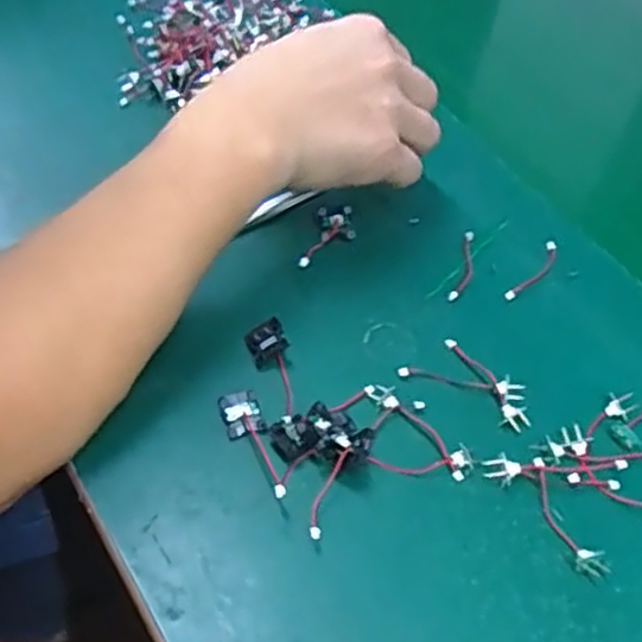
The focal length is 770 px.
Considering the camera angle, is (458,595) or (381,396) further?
(381,396)

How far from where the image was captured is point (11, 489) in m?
0.354

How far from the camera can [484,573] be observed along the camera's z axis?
36.2cm

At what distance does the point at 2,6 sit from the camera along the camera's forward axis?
662 millimetres

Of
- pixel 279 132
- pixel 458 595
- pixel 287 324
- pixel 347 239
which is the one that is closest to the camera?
pixel 458 595

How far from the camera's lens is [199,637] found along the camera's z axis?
0.331 m

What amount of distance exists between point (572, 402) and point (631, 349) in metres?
0.058

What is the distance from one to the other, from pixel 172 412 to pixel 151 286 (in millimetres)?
78

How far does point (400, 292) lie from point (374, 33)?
0.458 ft

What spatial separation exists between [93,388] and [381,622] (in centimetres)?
17.4

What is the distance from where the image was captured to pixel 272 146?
405mm

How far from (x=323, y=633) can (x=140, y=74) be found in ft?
1.385

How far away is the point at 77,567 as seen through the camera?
32.79 inches

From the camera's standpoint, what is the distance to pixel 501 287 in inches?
18.99

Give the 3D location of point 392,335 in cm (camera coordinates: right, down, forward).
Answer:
(4.0, 1.1, 45.4)

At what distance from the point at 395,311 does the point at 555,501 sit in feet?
0.468

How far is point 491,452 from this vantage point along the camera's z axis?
40.2 cm

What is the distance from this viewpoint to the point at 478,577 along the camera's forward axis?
0.361 metres

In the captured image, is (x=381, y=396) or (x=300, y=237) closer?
(x=381, y=396)

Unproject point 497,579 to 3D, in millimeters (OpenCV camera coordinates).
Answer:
(84, 125, 361)

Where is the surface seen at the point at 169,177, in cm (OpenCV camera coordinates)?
(-7.3, -6.6, 37.5)

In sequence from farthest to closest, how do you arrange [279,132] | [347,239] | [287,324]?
1. [347,239]
2. [287,324]
3. [279,132]

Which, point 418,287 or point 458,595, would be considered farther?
point 418,287
